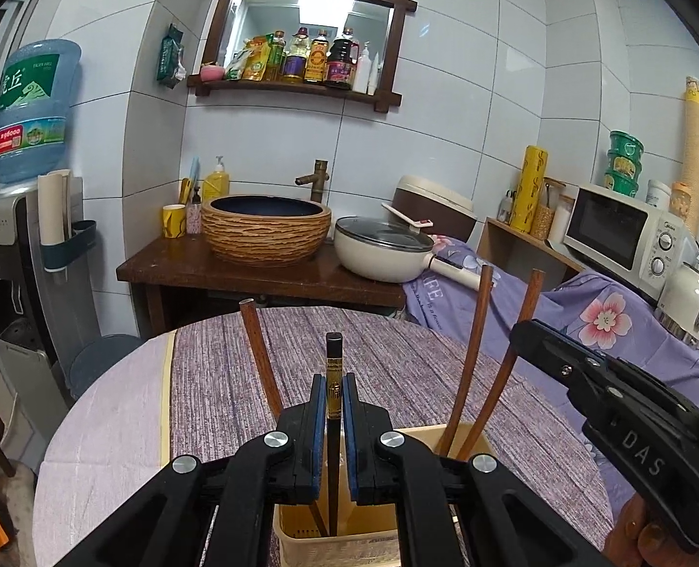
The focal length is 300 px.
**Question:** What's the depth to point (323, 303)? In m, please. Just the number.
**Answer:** 0.762

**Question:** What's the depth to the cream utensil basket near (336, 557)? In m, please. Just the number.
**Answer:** 0.123

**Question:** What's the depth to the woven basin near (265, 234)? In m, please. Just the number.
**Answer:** 0.694

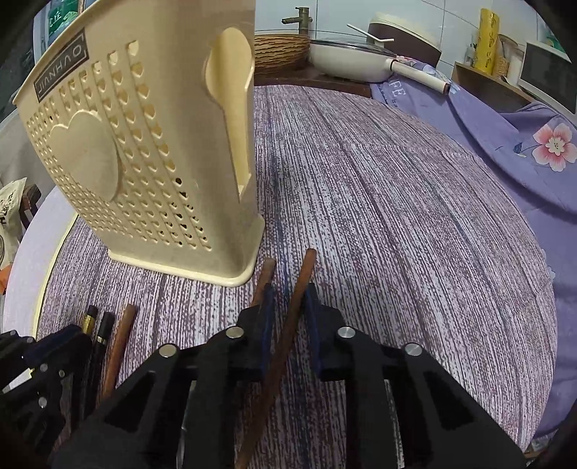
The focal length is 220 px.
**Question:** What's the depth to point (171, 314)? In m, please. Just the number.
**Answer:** 0.120

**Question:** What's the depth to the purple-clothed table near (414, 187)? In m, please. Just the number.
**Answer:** 0.201

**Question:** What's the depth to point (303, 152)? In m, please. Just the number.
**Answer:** 0.234

